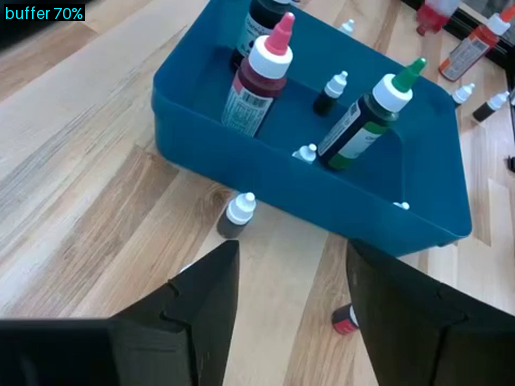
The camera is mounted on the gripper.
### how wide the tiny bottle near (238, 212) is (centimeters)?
1.8 centimeters

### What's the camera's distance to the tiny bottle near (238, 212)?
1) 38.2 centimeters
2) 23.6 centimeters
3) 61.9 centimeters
2

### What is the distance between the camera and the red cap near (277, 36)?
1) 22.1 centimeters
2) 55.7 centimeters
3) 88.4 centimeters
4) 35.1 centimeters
1

